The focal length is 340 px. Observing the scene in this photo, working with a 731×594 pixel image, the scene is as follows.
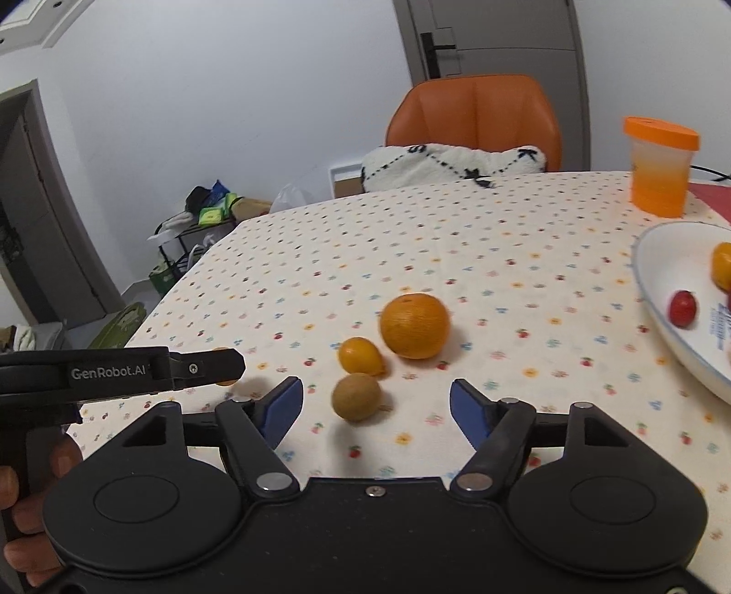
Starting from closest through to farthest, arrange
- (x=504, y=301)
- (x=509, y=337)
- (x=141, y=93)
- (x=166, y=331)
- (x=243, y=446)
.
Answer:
(x=243, y=446) < (x=509, y=337) < (x=504, y=301) < (x=166, y=331) < (x=141, y=93)

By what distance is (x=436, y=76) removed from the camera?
1318 mm

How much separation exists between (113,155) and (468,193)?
2406 millimetres

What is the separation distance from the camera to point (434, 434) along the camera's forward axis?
0.163 m

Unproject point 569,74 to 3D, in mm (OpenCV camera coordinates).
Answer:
(942, -1107, 1188)

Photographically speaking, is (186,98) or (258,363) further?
(186,98)

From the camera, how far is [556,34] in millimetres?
1075

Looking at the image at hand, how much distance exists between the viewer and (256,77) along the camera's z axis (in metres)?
1.381

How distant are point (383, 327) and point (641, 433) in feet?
0.521

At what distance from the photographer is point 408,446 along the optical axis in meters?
0.160

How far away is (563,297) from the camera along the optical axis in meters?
0.221

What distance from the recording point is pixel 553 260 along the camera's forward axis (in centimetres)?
25.9

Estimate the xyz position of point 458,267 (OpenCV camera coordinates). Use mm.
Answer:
(69, -29, 280)

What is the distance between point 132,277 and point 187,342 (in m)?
2.660

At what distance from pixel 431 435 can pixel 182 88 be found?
6.843 feet

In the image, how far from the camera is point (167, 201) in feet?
6.015

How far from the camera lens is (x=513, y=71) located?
1.243m

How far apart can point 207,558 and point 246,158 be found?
6.346 feet

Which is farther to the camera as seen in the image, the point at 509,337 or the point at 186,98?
the point at 186,98

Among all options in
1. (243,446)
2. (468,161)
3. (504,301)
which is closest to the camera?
(243,446)

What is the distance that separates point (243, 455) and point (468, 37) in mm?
1729

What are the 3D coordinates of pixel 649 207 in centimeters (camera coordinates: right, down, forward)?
(31.9, -10.9, 29.0)

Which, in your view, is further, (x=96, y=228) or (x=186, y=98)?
(x=96, y=228)
